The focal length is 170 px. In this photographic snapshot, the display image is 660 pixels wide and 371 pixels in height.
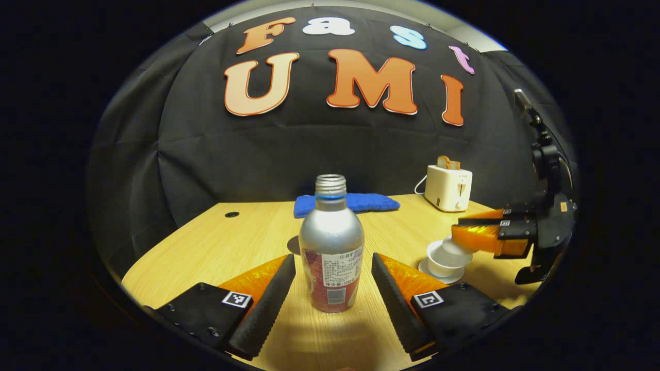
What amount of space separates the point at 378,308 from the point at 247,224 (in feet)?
1.302

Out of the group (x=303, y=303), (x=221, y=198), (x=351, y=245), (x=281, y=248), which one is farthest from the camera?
(x=221, y=198)

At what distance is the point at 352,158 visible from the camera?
58.1 centimetres

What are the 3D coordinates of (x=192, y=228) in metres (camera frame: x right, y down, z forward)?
(-0.407, 0.135, 0.348)

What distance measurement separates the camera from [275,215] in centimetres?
48.9

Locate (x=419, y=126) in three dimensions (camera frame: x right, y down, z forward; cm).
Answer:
(37.5, -29.1, 57.1)

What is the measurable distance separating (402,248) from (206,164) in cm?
70.6

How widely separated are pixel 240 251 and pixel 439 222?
1.780 ft

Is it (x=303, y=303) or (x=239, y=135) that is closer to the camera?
(x=303, y=303)

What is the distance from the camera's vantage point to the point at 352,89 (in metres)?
0.486

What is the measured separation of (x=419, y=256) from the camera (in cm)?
27.3

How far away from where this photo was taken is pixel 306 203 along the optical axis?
0.532m

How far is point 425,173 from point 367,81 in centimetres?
49.9

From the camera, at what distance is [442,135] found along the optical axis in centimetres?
56.7

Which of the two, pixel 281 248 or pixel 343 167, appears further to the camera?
pixel 343 167

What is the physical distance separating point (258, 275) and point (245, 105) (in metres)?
0.592

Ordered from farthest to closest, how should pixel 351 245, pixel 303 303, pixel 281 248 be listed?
pixel 281 248 > pixel 303 303 > pixel 351 245

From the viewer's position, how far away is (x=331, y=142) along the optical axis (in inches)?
21.80

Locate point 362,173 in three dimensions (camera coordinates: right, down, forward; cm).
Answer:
(12.1, -6.0, 60.9)

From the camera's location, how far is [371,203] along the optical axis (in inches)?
20.95

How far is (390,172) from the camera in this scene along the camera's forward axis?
63.0 centimetres

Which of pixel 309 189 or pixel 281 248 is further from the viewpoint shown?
pixel 309 189

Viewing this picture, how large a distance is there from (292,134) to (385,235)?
1.491ft
